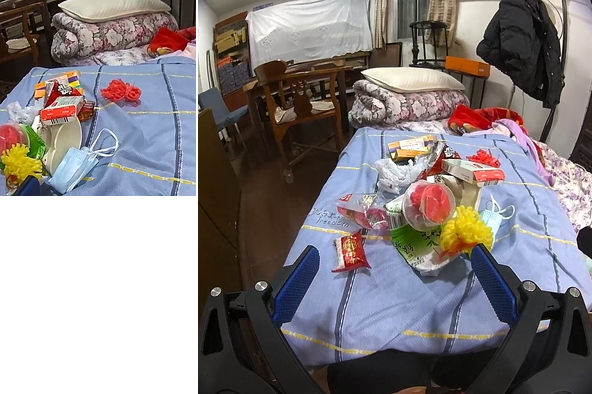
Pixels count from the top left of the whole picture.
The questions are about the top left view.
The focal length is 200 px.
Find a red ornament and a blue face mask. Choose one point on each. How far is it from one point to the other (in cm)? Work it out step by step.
Red ornament: at (121, 92), depth ~ 41.2 cm
Blue face mask: at (73, 168), depth ~ 25.6 cm
Offset across the image ~ 13.9 cm
Depth offset = 41.2 - 25.6 = 15.6 cm
Distance = sqrt(offset across the image**2 + depth offset**2) = sqrt(13.9**2 + 15.6**2) = 20.9 cm
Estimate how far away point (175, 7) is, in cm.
155.3
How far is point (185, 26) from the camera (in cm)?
156.6
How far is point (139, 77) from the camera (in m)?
0.535
